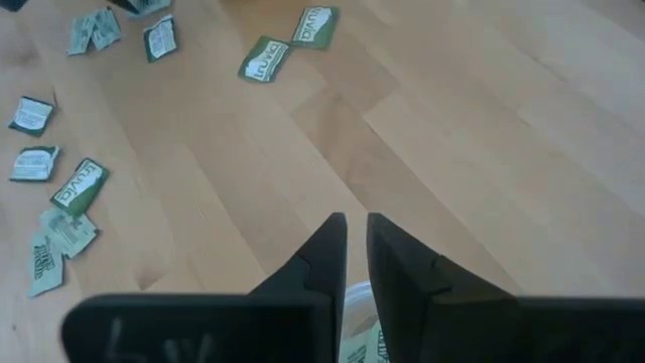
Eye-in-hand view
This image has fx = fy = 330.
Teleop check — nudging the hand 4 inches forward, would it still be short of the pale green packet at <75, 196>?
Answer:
yes
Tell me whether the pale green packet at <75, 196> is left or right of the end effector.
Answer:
Left!
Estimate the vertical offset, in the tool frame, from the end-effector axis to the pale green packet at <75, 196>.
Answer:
2.5 inches down
